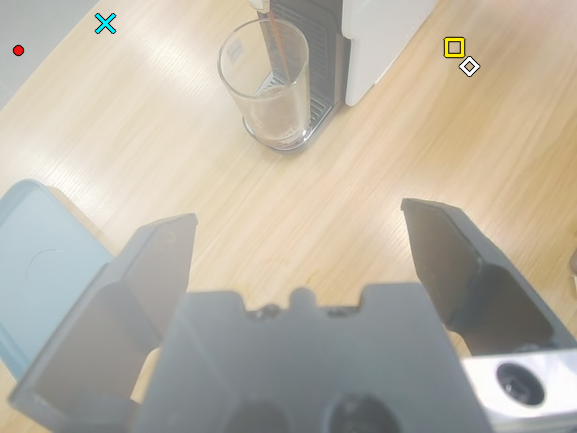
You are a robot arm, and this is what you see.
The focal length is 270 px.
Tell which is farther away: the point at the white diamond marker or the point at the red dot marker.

the point at the red dot marker

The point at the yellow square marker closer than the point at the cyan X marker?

yes

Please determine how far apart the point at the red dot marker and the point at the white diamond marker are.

about 2181 mm

